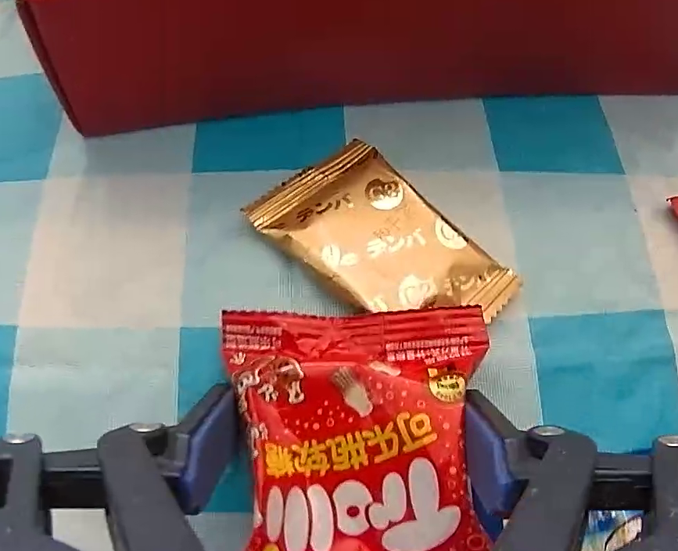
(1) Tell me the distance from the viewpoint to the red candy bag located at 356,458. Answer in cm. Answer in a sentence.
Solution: The depth of the red candy bag located at 356,458 is 13.2 centimetres.
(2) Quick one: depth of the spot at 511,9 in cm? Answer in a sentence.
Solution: The range from the camera to the spot at 511,9 is 17.2 centimetres.
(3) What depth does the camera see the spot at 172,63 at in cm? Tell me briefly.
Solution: The depth of the spot at 172,63 is 17.3 centimetres.
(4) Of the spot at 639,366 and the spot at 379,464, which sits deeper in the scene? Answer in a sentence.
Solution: Checking the spot at 639,366 against the spot at 379,464, the farther from the camera turns out to be the spot at 639,366.
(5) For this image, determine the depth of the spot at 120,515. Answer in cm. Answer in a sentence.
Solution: In camera coordinates, the spot at 120,515 has a depth of 7.2 centimetres.
